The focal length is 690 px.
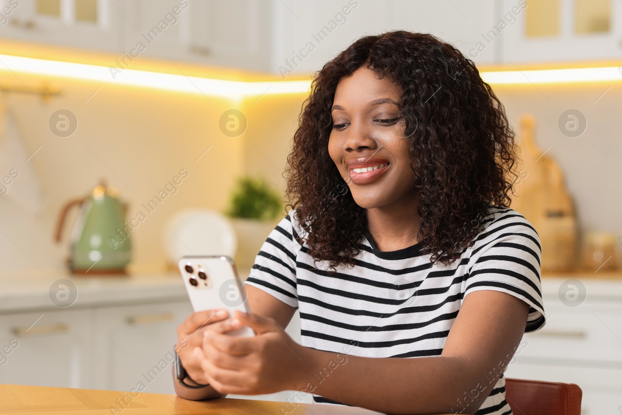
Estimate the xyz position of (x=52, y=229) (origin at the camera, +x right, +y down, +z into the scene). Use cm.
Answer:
(-95, 8, 252)

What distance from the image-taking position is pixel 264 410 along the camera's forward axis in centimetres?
85

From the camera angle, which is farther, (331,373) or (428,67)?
(428,67)

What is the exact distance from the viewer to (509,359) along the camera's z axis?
37.4 inches

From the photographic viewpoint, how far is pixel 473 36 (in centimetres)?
249

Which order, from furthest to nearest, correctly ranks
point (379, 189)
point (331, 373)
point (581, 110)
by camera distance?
point (581, 110) > point (379, 189) > point (331, 373)

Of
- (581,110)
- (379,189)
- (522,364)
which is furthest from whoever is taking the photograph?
(581,110)

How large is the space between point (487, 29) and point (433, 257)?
1603 millimetres

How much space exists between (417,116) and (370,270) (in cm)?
27

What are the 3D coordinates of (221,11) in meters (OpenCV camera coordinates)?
(-0.35, -0.78, 2.72)

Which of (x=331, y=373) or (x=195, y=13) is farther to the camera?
(x=195, y=13)

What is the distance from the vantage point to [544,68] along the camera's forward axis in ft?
8.32

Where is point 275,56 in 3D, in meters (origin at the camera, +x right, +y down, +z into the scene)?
(-0.15, -0.63, 2.89)

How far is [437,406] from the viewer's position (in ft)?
2.70

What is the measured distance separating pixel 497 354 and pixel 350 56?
22.6 inches

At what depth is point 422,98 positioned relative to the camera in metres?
1.12

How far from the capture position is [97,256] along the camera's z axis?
234cm

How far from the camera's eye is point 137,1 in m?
2.43

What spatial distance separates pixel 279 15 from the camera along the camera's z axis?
2880mm

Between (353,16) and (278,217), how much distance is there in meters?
0.89

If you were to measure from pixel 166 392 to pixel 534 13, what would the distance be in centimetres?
185

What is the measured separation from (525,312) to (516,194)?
175 centimetres
